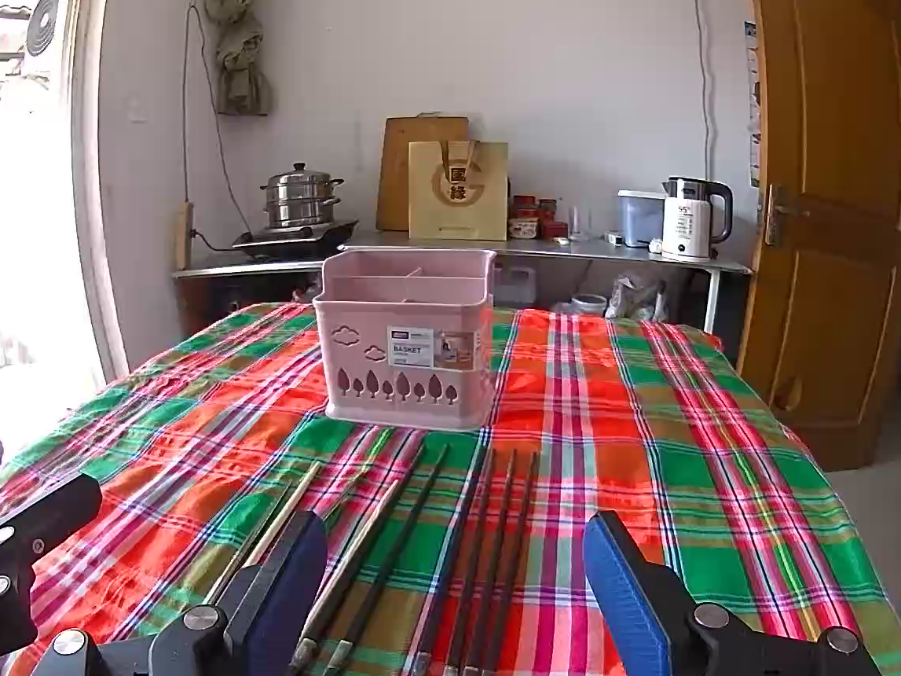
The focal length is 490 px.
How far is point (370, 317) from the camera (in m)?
0.390
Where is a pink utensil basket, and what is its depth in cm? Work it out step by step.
Position in the image: (404, 319)
Opposite edges: (319, 338), (490, 339)
Size in pixels = √((490 - 319)² + (339 - 338)²) = 171 px
True size ≈ 14.7 cm
Distance from the camera = focal length · true size / size in pixels = 490 · 14.7 / 171 = 42.1 cm
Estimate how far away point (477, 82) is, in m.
1.492
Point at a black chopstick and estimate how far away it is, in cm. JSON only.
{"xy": [360, 620], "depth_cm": 23.1}
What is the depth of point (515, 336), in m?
0.641
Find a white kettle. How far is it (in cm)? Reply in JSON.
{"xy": [688, 237], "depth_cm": 117.7}
